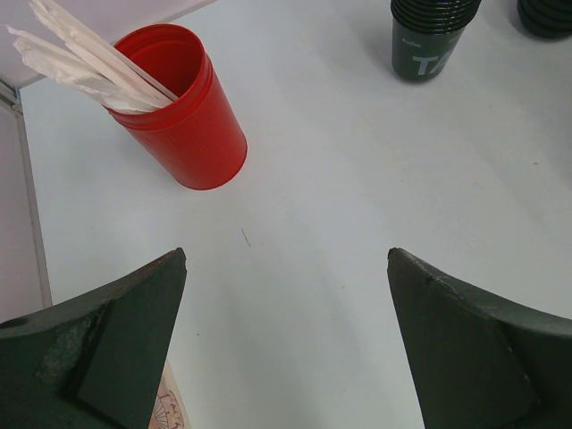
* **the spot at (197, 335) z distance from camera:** 38 centimetres
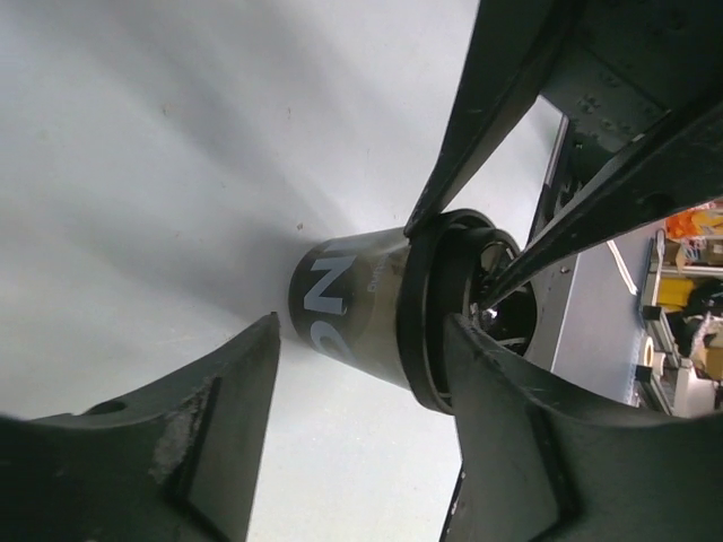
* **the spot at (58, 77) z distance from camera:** 16 centimetres
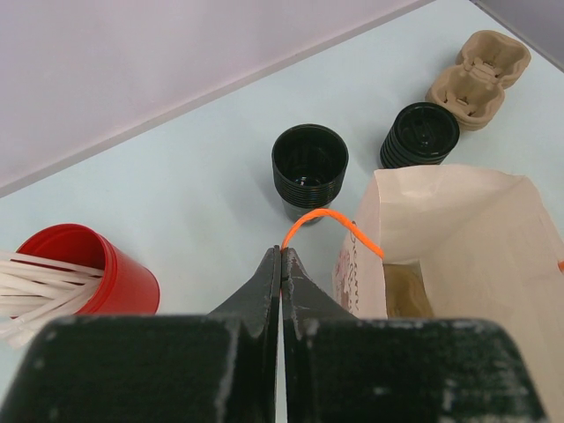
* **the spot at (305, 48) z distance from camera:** 68 centimetres
